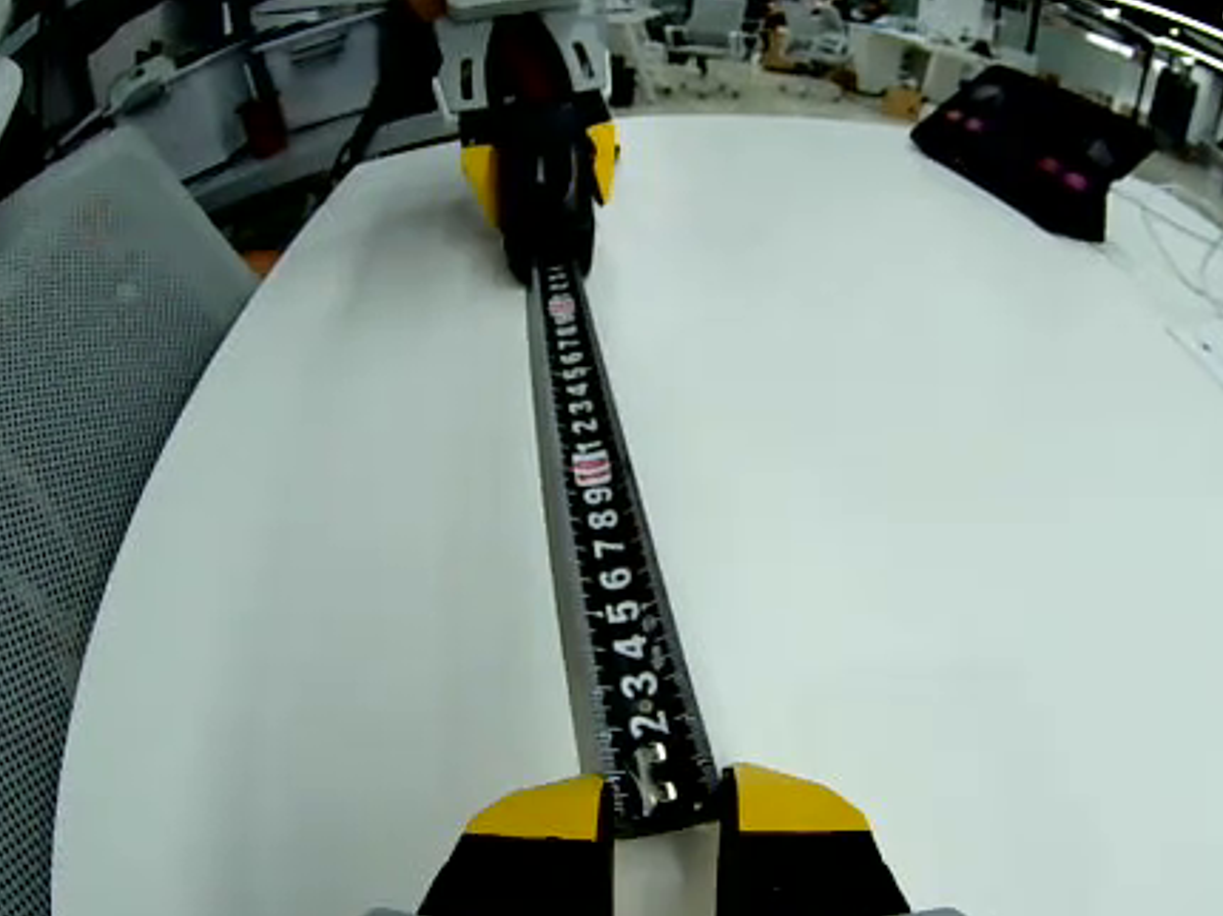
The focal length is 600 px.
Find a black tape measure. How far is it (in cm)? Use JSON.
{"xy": [638, 718], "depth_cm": 12.5}
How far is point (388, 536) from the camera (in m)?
0.17
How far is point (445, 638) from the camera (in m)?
0.15
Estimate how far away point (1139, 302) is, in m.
0.29
